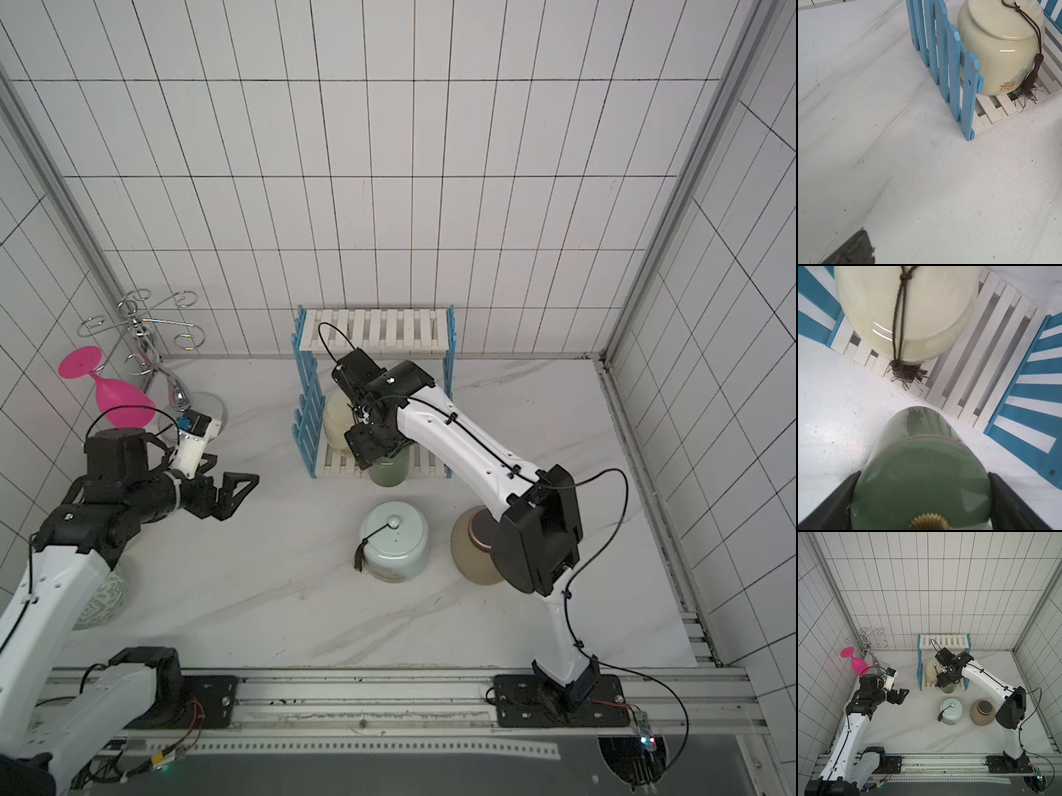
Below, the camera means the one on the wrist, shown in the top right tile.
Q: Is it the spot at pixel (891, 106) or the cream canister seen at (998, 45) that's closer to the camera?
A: the cream canister seen at (998, 45)
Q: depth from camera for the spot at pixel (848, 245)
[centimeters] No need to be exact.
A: ~9 centimeters
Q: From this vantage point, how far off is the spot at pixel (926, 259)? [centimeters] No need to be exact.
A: ~28 centimeters
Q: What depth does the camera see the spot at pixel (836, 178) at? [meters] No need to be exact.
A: ~0.32 meters
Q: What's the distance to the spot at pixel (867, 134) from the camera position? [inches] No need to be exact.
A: ~13 inches
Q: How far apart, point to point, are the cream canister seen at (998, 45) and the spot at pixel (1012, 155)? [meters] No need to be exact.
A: ~0.16 meters
